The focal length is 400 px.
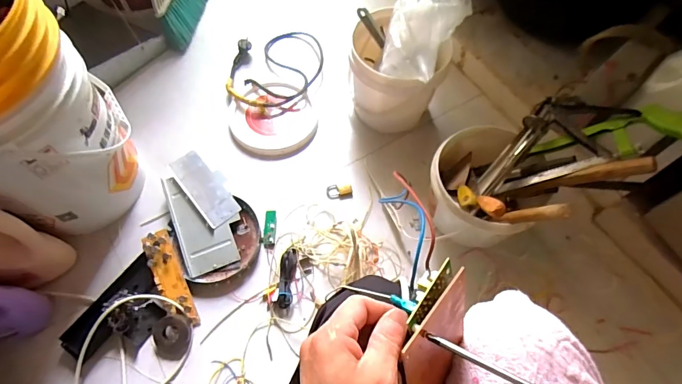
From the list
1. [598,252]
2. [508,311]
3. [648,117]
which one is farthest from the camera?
[598,252]

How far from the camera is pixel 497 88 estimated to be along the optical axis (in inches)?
40.49

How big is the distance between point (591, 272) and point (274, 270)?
672mm

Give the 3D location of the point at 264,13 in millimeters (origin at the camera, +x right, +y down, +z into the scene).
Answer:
(-224, -523, 1164)

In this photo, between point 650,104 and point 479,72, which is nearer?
point 650,104

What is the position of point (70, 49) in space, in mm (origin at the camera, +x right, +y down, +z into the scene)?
(-451, -237, 663)

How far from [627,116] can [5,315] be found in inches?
45.81

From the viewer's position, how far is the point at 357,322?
30.0 cm

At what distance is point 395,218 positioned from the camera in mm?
872

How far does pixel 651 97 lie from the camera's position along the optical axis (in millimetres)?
729

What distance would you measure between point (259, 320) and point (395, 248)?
1.055ft

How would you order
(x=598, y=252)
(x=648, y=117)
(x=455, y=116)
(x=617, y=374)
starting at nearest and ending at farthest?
(x=648, y=117) → (x=617, y=374) → (x=598, y=252) → (x=455, y=116)

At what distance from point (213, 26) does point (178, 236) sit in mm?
646

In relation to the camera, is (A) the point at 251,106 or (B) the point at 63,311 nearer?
(B) the point at 63,311

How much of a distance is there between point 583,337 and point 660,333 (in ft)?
0.496

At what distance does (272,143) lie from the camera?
3.235ft

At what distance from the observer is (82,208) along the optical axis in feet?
2.604

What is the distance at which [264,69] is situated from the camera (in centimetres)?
112.3

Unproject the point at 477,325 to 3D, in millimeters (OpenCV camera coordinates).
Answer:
(139, 137, 405)

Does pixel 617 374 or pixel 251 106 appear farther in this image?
pixel 251 106

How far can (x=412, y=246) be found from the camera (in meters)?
0.862

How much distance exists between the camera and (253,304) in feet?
2.628

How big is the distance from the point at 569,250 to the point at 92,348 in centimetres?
99.0
